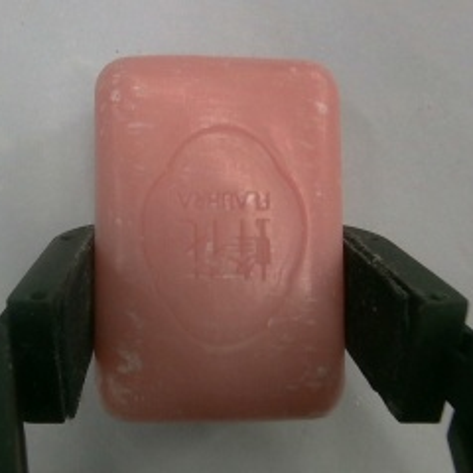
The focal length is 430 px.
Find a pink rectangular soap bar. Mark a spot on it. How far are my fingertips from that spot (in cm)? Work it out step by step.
Where the fingertips would meet: pixel (216, 261), depth ≈ 11.2 cm
Pink rectangular soap bar: pixel (219, 205), depth ≈ 7.9 cm
Forward = object depth − fingertip depth = 7.9 − 11.2 = -3.3 cm
Right of the fingertips ≈ -0.2 cm
Down from the fingertips ≈ -1.2 cm
Distance = √(forward² + right² + down²) = √((-3.3)² + (-0.2)² + (-1.2)²) = 3.5 cm
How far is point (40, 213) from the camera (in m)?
0.112
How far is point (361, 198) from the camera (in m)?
0.112
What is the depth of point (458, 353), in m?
0.067
